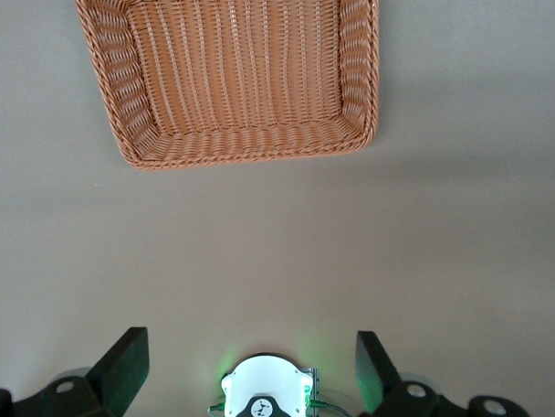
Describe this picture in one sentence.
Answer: An empty brown woven basket sits at the top of a plain greyish surface, with two black gripper fingers and a white rounded device with a green glow at the bottom.
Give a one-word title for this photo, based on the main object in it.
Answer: Basket
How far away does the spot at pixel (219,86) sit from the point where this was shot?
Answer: 494 millimetres.
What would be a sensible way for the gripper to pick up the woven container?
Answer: Grip it by its rim
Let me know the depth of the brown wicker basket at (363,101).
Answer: 463 millimetres.
